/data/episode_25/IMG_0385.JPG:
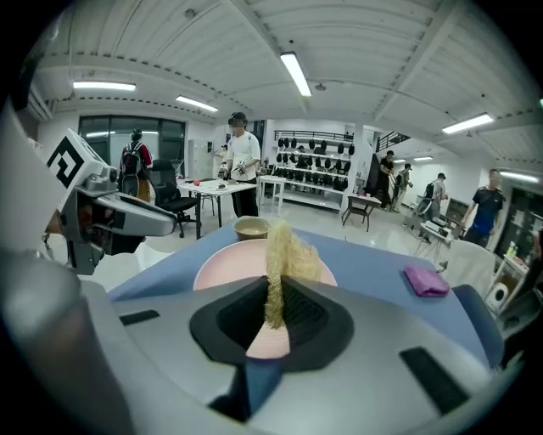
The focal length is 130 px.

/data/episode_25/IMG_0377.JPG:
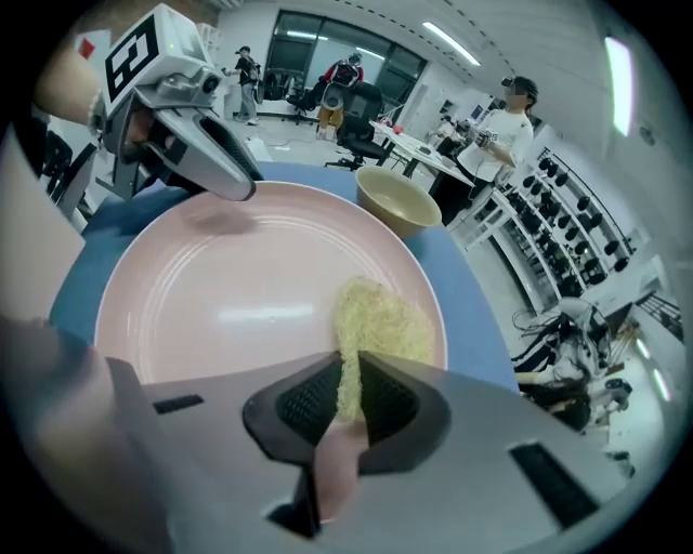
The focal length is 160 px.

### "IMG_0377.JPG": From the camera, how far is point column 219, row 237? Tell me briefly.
Approximately 0.12 metres.

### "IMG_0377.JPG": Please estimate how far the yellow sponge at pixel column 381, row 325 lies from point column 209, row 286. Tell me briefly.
~0.14 metres

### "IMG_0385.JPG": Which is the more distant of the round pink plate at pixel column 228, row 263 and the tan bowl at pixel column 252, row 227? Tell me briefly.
The tan bowl is farther.

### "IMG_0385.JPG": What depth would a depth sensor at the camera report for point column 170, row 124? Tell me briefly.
Maybe 3.18 metres.

